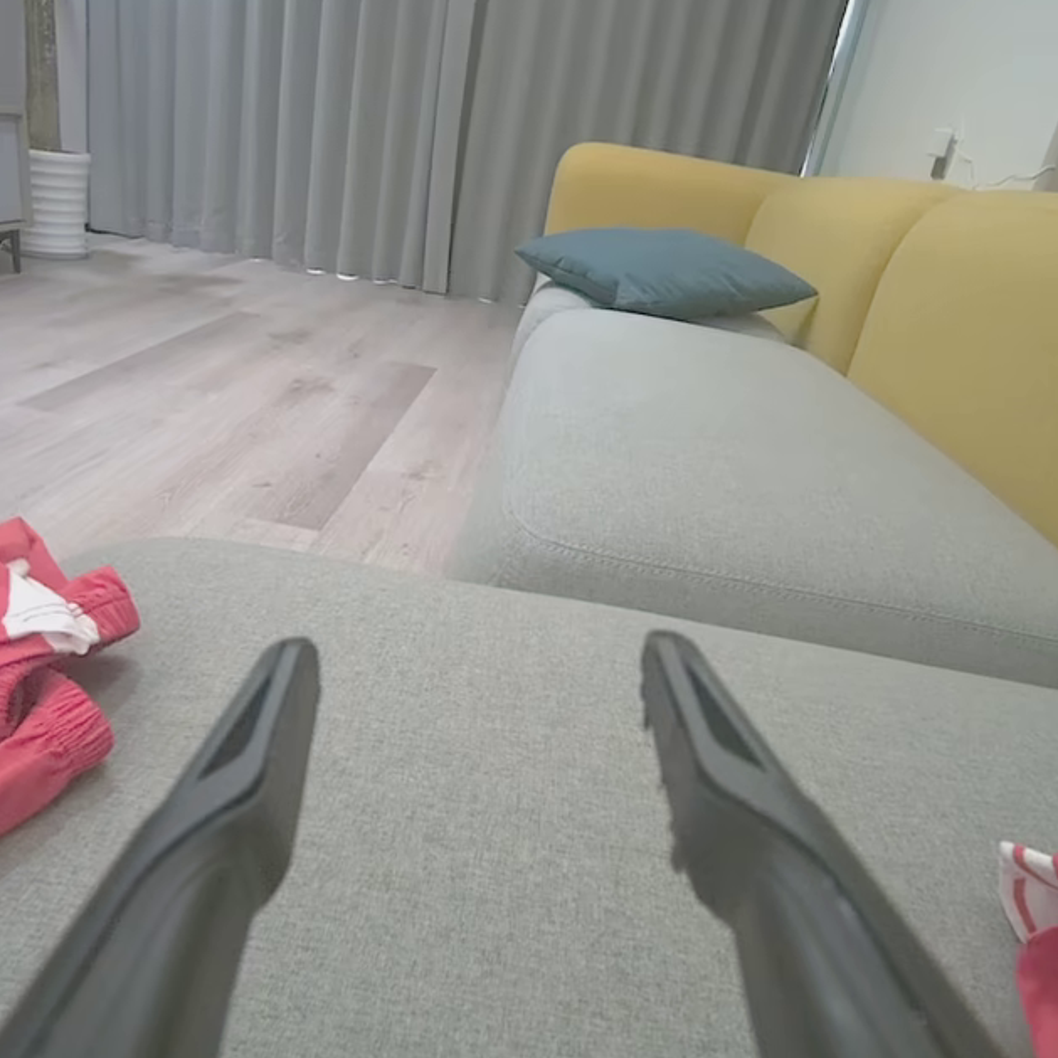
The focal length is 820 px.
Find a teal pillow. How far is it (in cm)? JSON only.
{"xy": [671, 273], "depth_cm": 162.1}
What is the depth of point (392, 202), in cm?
349.1
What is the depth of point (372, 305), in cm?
313.6
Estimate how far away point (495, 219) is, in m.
3.506
